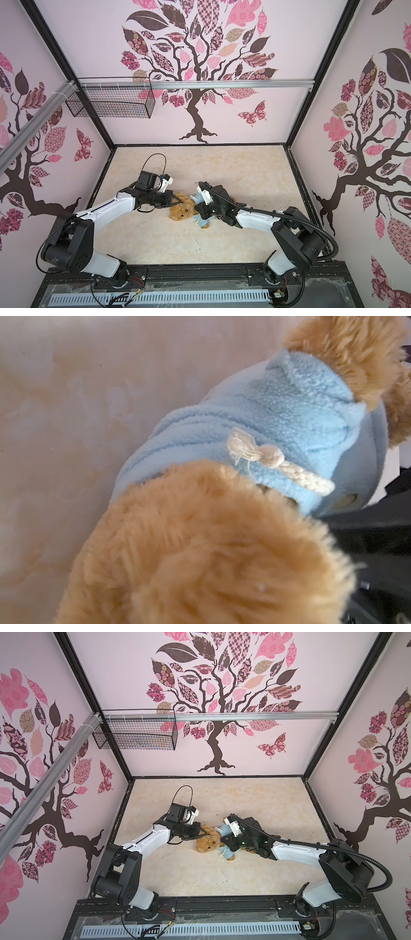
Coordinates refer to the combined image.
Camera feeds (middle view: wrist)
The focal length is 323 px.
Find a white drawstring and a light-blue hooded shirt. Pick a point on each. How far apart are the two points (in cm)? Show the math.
White drawstring: at (282, 464), depth ≈ 11.8 cm
Light-blue hooded shirt: at (282, 420), depth ≈ 13.1 cm
Gap across the image ≈ 1.6 cm
Depth gap = 13.1 − 11.8 = 1.3 cm
Distance = √(gap across the image² + depth gap²) = √(1.6² + 1.3²) = 2.1 cm
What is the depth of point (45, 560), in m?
0.16
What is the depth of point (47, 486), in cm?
15.8
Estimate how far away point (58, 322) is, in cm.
15.8
